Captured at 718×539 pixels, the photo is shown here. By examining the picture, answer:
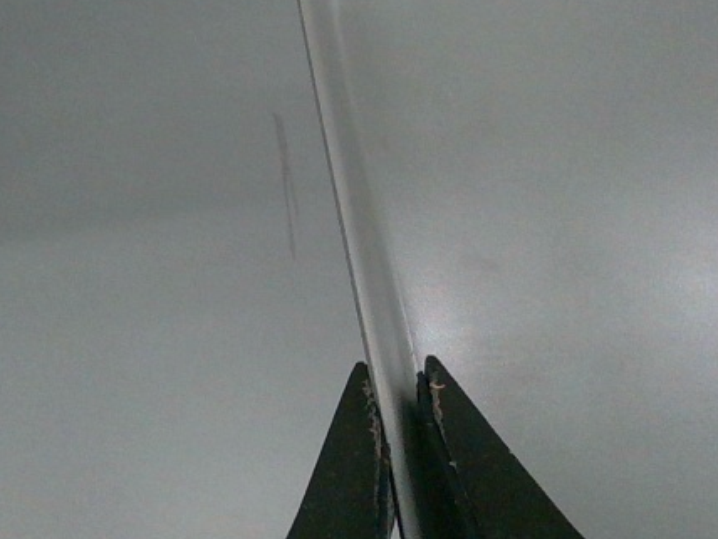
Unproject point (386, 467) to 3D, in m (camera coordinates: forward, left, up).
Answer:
(0.084, -0.003, -0.024)

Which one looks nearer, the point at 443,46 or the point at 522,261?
the point at 522,261

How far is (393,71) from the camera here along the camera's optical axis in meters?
0.131

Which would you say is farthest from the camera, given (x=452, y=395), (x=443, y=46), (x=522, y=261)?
(x=443, y=46)

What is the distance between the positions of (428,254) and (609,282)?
3.1cm

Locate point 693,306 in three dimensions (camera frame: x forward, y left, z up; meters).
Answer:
(0.116, -0.056, -0.006)

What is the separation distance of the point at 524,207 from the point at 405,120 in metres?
0.027

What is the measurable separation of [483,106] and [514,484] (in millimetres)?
78

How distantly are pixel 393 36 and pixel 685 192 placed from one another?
63mm

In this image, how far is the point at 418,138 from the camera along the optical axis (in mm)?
124

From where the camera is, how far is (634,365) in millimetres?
113

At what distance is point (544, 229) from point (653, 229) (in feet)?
0.063

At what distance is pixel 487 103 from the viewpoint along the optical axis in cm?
13.1

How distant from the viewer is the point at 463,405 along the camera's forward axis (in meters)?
0.085

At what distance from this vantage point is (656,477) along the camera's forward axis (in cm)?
10.9

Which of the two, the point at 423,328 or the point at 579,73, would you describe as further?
the point at 579,73

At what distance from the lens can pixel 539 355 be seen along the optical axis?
11.0 centimetres

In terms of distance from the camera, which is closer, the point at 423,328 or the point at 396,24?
the point at 423,328

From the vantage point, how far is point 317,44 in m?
0.132

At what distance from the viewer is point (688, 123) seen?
0.437 feet

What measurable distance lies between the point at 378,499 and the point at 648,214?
0.077 m

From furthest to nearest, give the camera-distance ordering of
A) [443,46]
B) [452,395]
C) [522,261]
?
[443,46], [522,261], [452,395]

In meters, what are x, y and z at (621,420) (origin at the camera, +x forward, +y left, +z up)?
(0.111, -0.042, -0.024)
